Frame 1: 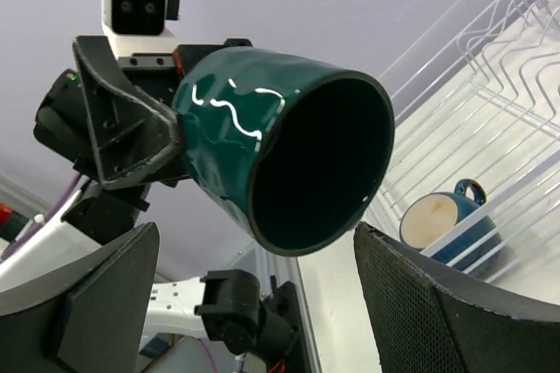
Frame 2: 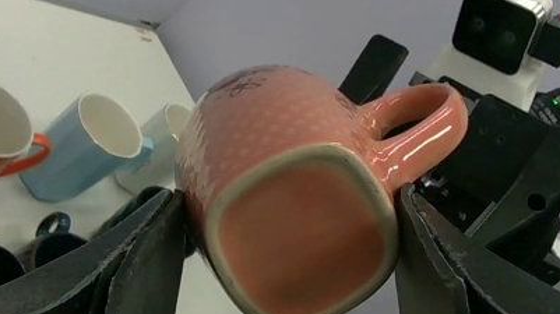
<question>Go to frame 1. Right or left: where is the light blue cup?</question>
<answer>Right.</answer>
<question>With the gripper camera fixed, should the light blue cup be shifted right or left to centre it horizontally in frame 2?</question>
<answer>Right.</answer>
